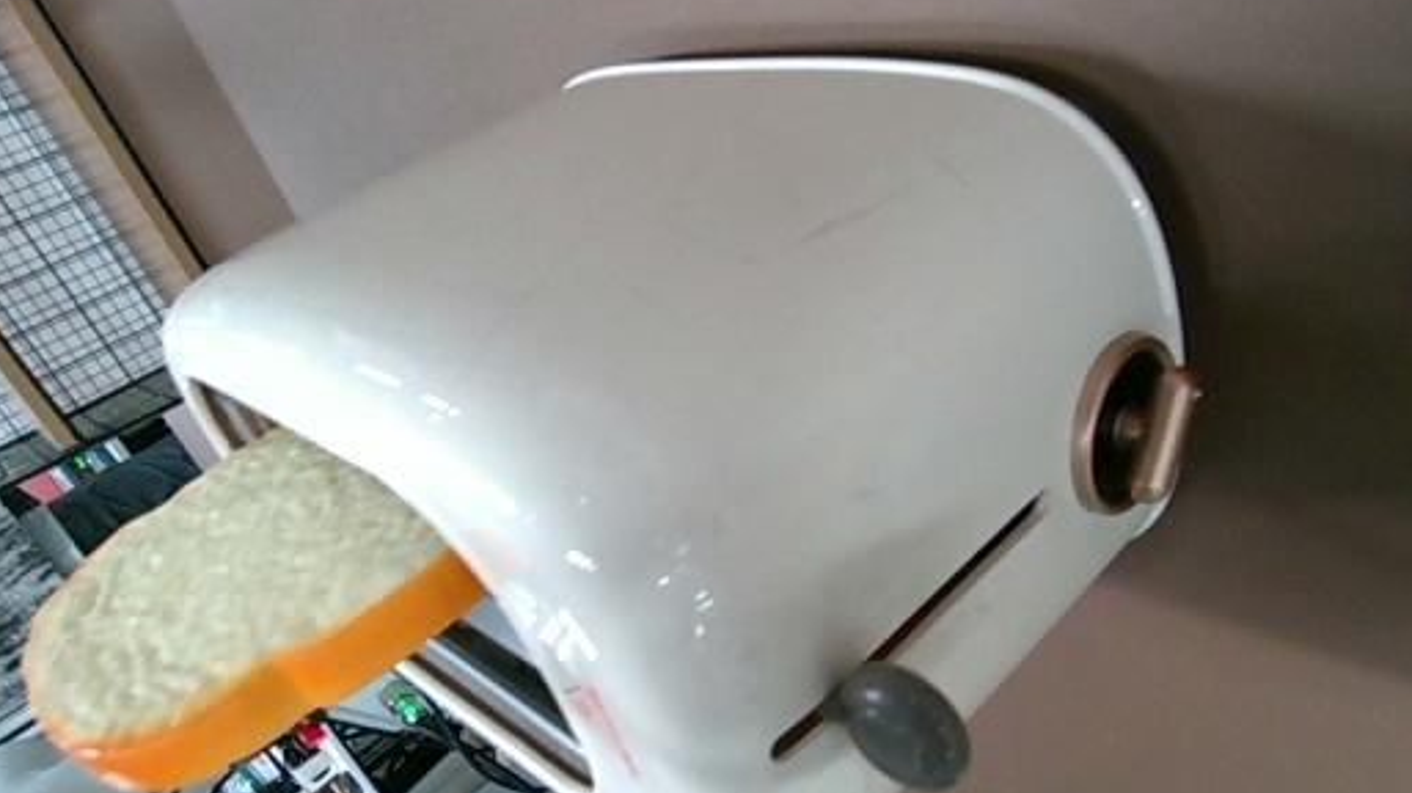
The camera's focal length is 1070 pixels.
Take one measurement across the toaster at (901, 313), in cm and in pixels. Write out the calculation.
True size ≈ 15.2 cm
Edges: (486, 587), (1127, 164)
Apparent size = √((1127 - 486)² + (587 - 164)²) = 768 px
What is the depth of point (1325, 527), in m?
0.261
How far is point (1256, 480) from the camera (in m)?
0.267
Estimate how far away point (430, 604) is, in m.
0.202
